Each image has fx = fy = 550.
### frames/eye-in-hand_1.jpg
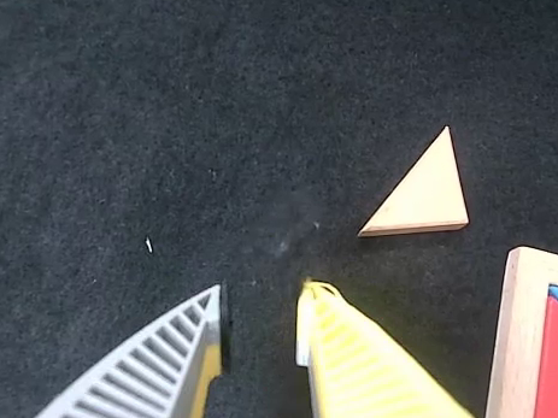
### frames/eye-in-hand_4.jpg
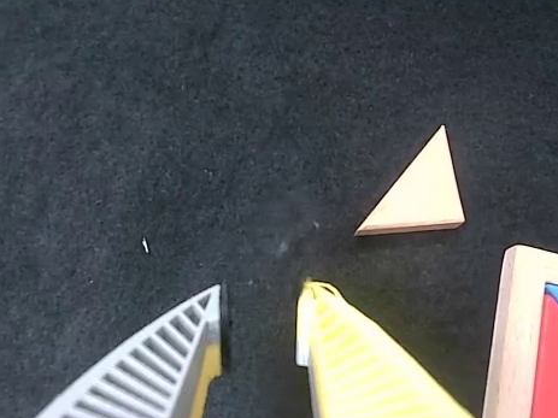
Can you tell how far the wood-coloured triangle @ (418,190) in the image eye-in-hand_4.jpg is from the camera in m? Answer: 0.179 m.
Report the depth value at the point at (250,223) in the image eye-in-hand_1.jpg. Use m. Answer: 0.177 m.
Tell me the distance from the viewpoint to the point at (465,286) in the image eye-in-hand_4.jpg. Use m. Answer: 0.177 m.
